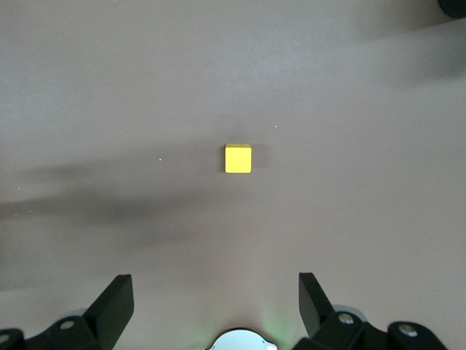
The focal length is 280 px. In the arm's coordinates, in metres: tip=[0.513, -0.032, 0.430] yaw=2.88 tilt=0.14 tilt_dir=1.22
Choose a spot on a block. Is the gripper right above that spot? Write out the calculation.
Block: pixel (238, 153)
Spot straight below the gripper: (229, 156)
Offset right in the picture ≈ 0.017 m
Offset up in the picture ≈ 0.007 m
Picture right, in the arm's axes = (cos(yaw), sin(yaw)) = (cos(2.88), sin(2.88)) = (-0.966, 0.259)
Picture up, in the arm's axes = (-sin(yaw), cos(yaw)) = (-0.259, -0.966)
Move = offset right × picture right + offset up × picture up = 0.017 × (-0.966, 0.259) + 0.007 × (-0.259, -0.966) = (-0.018, -0.002) m
Target = tip + move = (0.513, -0.032) + (-0.018, -0.002) = (0.495, -0.034) m
Length of the move = √((-0.018)² + (-0.002)²) = 0.018 m
Lined up (within 0.02 m)? 0.018 < 0.02, so yes
